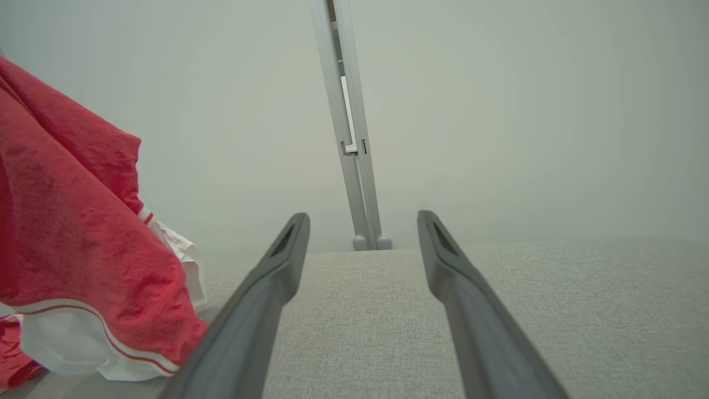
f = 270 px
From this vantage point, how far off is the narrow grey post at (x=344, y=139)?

~66.7 centimetres

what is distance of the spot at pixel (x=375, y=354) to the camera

~25.3 centimetres

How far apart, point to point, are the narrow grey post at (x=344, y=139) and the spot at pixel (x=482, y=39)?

~35.2 centimetres

